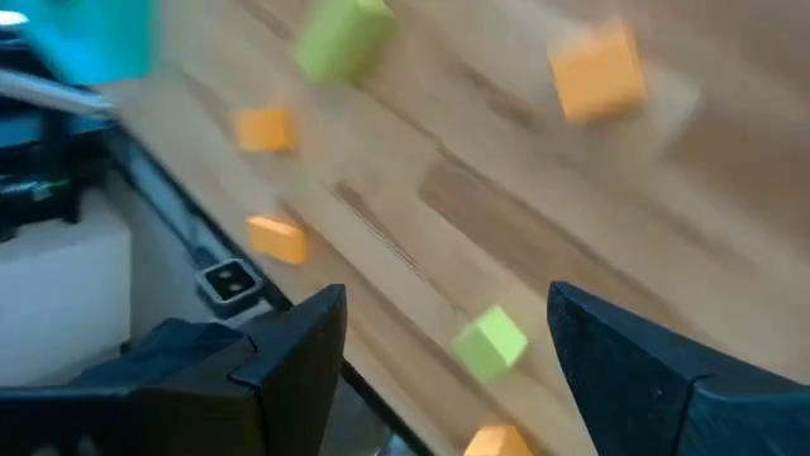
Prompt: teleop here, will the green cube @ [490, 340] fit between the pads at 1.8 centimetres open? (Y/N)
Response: N

